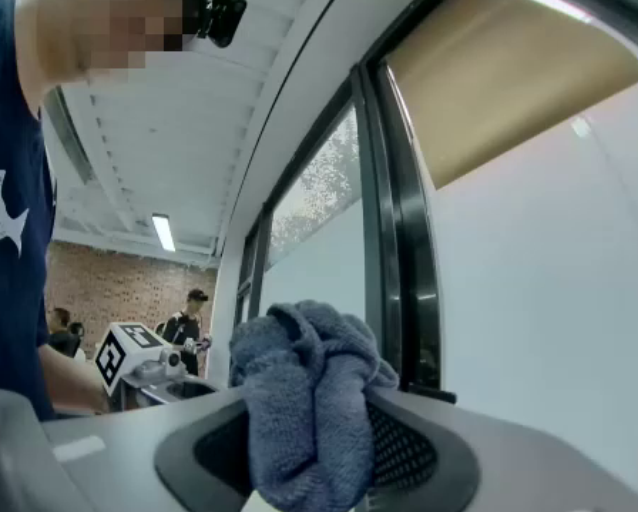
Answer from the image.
### Is it the case that pixel (366, 198) lies farther from the camera than pixel (265, 196)?
(A) Yes
(B) No
B

### how far away is pixel (366, 198) from pixel (265, 196)
(A) 1.94 m
(B) 4.18 m
(C) 8.99 m
A

### i need the depth for pixel (272, 220)
(A) 1.42 m
(B) 0.90 m
(C) 2.26 m
(D) 3.58 m
C

### Compare the depth of pixel (500, 174) and pixel (281, 170); which is closer to the camera?
(A) pixel (281, 170)
(B) pixel (500, 174)
B

### Compute the depth of pixel (469, 362) in camera coordinates.
(A) 0.35 m
(B) 0.55 m
A

### How much distance lies between pixel (272, 220) and pixel (281, 170), point to point?
(A) 2.42 m
(B) 0.52 m
(C) 1.12 m
B

### Based on this photo, what's the distance between pixel (500, 174) and pixel (254, 277)?
(A) 2.06 m
(B) 0.99 m
(C) 1.43 m
A

